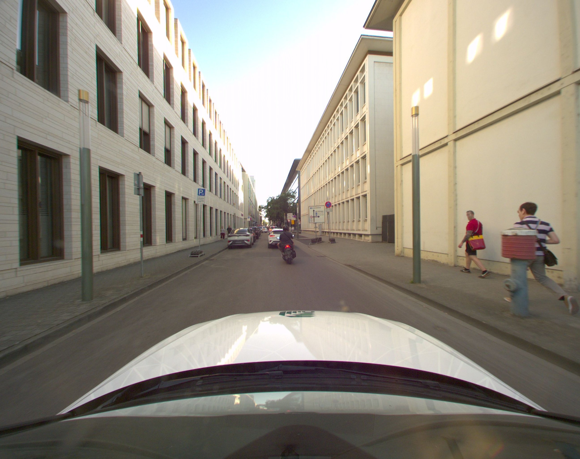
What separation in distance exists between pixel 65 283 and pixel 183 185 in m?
10.1

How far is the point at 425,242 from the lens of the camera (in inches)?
336

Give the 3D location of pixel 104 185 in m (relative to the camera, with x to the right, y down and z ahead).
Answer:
(-7.04, -1.58, 8.05)

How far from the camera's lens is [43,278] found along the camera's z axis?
5.56 meters

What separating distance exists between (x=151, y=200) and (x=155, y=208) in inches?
17.3

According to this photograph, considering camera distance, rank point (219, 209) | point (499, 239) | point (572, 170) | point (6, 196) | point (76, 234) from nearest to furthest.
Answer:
point (499, 239)
point (572, 170)
point (6, 196)
point (76, 234)
point (219, 209)

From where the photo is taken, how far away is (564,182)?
14.6 feet

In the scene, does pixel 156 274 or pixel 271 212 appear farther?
pixel 271 212

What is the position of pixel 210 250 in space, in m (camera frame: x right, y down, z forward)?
(-5.76, 1.51, 14.98)

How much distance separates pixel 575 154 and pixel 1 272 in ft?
40.1

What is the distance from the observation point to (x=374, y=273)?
6.96 m

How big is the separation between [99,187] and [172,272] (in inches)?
149

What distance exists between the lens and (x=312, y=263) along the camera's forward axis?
30.9 ft

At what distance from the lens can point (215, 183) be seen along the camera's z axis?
2535cm

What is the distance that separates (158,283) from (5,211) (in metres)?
3.46

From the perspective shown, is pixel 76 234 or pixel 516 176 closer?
pixel 516 176

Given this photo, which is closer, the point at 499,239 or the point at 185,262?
the point at 499,239

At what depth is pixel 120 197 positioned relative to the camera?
879cm

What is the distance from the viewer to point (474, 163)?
6463 millimetres

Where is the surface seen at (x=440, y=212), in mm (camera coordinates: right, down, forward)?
(5227, -549, 7766)

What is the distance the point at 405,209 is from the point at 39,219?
12.3m

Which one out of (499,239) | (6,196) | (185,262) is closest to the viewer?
(499,239)

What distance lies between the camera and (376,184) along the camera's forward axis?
1722 cm
